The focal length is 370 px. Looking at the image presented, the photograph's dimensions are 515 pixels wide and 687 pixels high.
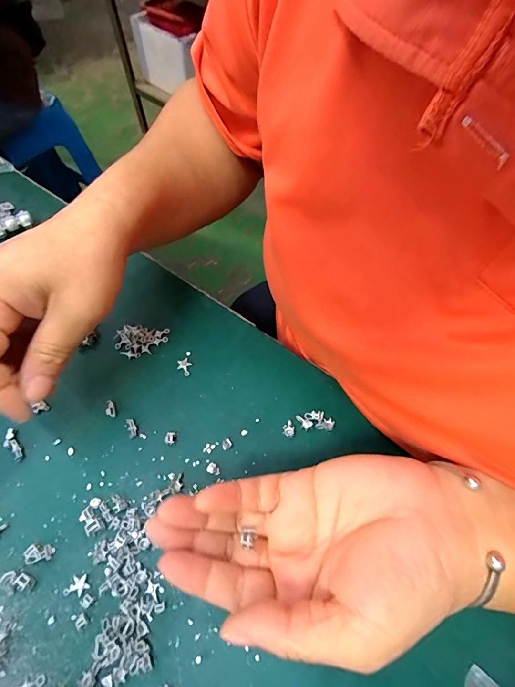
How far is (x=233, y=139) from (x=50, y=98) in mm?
956

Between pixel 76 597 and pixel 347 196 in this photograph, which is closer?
pixel 347 196

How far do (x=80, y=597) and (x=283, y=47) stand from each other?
29.2cm

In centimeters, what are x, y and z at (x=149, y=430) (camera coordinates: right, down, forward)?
(-7.3, 5.8, 25.1)

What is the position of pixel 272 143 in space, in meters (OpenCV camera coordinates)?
(0.008, -0.102, 0.191)

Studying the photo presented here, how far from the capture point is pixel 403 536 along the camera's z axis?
0.149 meters

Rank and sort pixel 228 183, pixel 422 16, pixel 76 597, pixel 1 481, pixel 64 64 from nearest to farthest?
pixel 422 16, pixel 76 597, pixel 1 481, pixel 228 183, pixel 64 64

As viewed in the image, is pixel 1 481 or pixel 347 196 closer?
pixel 347 196

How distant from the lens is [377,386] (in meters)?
0.195

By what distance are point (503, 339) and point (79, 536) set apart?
0.245 m

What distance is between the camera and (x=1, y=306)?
177 mm

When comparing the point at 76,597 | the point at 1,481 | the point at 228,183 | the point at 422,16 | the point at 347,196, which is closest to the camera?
the point at 422,16

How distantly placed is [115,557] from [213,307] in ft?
0.594

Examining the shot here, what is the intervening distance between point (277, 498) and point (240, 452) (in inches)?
2.28

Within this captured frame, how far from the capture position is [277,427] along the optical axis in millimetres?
251

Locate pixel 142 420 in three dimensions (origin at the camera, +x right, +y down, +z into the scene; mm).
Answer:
(-79, 53, 255)

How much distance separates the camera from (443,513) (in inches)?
6.13

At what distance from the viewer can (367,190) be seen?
0.170 metres

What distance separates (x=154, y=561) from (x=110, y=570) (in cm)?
2.4

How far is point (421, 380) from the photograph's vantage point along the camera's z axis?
178 mm

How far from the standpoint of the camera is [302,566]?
0.572 ft

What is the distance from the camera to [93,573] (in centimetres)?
20.9
